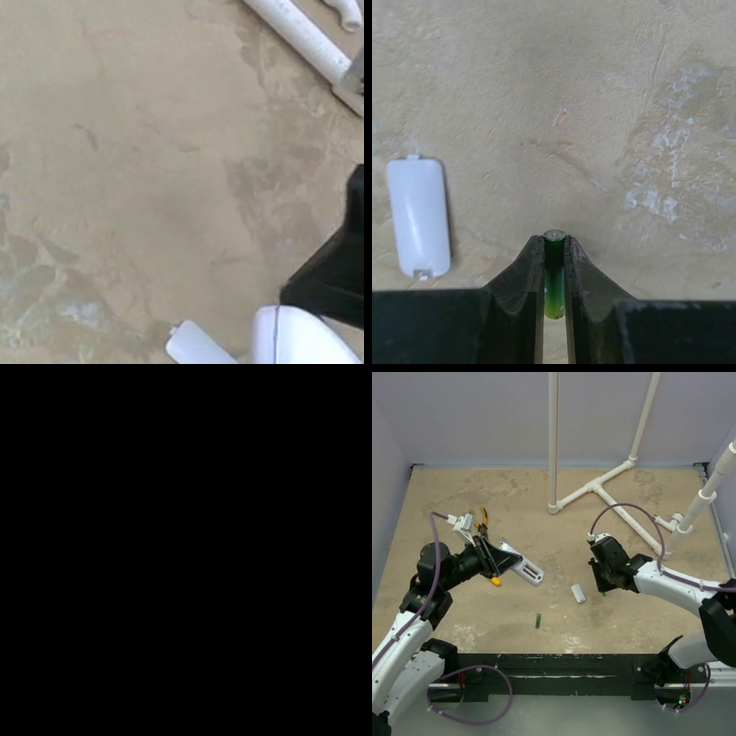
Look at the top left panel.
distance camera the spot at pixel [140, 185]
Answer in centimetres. ~44.3 cm
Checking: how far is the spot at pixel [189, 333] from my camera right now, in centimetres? ~41.1 cm
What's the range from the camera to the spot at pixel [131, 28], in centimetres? ~50.1 cm
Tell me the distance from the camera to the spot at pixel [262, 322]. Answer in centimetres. ~10.0 cm
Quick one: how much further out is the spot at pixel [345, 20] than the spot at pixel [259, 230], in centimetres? ~17.9 cm
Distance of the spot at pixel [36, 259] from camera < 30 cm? no
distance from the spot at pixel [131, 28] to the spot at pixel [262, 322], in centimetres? ~42.0 cm
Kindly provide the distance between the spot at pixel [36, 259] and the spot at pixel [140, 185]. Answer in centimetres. ~8.6 cm
